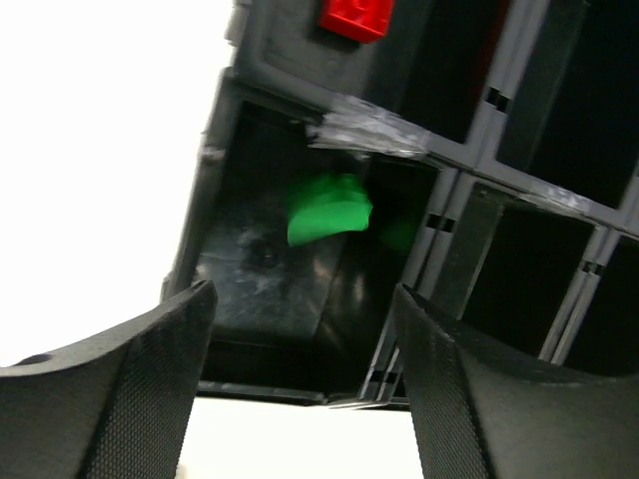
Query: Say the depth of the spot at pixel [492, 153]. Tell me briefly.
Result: It's 0.185 metres away.
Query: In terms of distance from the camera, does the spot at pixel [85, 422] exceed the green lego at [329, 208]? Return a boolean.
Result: false
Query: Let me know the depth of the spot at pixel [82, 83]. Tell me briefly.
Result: Somewhere near 0.199 metres.
